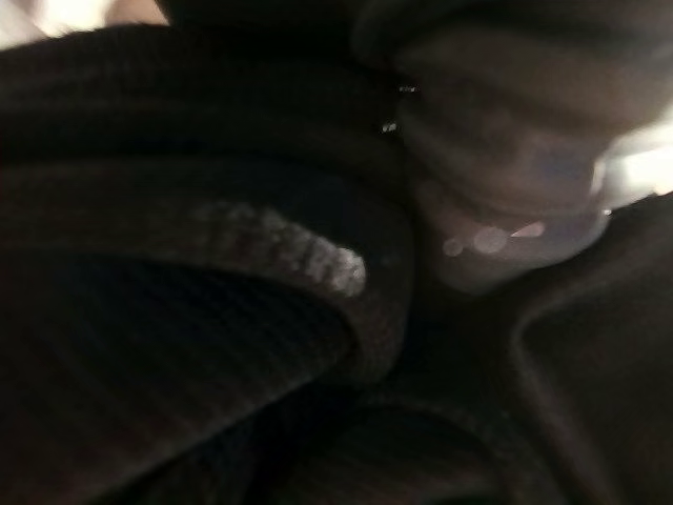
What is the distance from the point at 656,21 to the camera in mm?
41

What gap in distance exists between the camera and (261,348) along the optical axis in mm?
48

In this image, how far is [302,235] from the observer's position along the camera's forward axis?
53 millimetres

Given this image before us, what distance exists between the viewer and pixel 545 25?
0.144ft

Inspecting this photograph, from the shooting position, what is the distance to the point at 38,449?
0.03m

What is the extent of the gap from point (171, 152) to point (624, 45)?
0.224ft

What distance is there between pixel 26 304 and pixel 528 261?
7.6 centimetres

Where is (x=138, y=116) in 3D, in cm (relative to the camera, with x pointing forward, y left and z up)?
(5.5, 3.4, 2.5)

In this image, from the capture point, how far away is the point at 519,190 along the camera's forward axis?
5.8 cm

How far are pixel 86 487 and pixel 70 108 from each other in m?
0.05

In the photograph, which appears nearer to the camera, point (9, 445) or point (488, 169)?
point (9, 445)

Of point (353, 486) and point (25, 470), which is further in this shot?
point (353, 486)

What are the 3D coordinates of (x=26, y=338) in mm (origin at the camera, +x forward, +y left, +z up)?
(38, 37, -8)

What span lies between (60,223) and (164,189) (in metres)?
0.01

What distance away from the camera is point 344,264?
0.187 feet

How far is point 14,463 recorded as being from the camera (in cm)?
3.3

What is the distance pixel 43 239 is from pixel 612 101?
8.0cm

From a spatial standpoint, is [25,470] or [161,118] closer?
[25,470]

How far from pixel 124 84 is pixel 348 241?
0.148 ft

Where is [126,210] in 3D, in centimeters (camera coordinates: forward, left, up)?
(4.6, 3.1, 0.8)

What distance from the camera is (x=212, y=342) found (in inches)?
1.77
